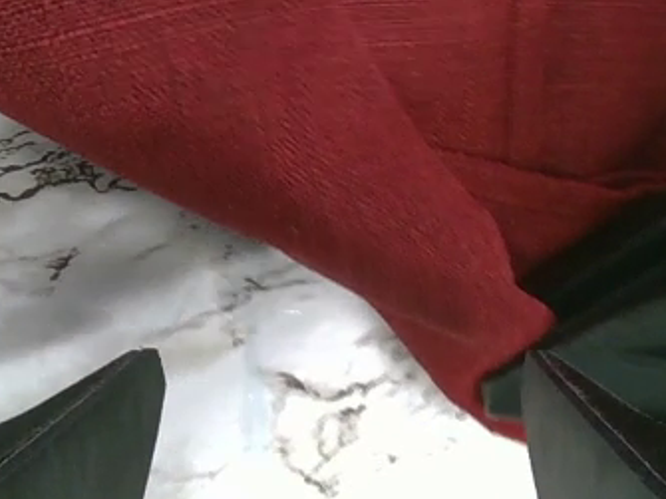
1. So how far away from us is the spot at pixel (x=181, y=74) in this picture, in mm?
122 mm from the camera.
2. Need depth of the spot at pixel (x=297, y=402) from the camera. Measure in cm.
Around 19.6 cm.
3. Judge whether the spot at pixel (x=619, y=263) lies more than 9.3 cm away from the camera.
Yep.
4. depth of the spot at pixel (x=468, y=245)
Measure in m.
Somewhere near 0.157 m.
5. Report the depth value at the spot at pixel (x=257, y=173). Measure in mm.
That's 132 mm.
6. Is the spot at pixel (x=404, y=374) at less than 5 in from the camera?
Nope.
